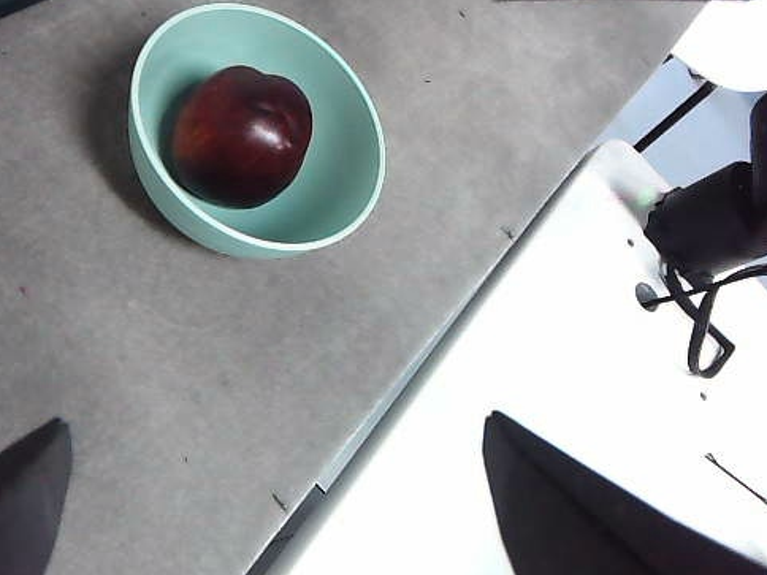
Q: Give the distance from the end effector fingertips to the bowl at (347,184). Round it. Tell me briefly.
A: approx 23 cm
